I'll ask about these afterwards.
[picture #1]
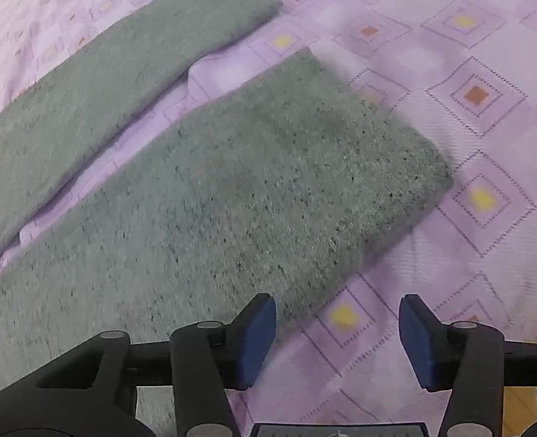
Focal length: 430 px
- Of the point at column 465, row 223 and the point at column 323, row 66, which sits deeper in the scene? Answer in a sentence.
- The more distant is the point at column 323, row 66.
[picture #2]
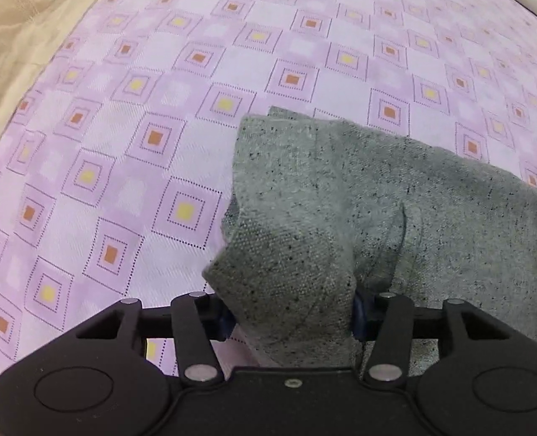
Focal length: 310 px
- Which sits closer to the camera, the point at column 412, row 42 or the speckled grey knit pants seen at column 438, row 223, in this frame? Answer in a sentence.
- The speckled grey knit pants seen at column 438, row 223 are nearer.
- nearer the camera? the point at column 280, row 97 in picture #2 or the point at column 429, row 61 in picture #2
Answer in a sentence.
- The point at column 280, row 97 in picture #2 is in front.
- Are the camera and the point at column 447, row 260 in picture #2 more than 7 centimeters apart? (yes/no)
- yes
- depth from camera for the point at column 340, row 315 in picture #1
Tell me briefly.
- Approximately 18.3 centimeters.
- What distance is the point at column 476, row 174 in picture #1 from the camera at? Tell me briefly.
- About 18.3 centimeters.
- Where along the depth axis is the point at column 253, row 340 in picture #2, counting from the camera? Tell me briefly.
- Maybe 12.4 centimeters.
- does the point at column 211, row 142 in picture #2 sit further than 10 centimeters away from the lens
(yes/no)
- yes
